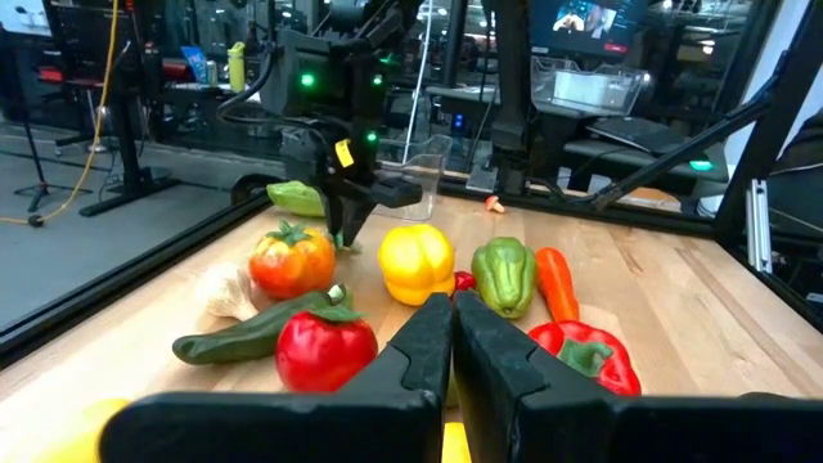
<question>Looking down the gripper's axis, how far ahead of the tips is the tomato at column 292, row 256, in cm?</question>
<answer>26.4 cm</answer>
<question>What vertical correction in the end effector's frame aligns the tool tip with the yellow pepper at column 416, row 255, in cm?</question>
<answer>down: 10.1 cm</answer>
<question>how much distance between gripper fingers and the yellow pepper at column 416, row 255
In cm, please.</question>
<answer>29.7 cm</answer>
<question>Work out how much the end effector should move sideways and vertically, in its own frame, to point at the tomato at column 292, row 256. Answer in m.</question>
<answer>left: 0.126 m; down: 0.096 m</answer>
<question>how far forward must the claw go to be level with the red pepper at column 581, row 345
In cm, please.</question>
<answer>13.1 cm</answer>
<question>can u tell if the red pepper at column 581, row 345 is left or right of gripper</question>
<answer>right</answer>
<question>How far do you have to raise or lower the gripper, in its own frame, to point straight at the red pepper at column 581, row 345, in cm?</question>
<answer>down: 10.2 cm</answer>
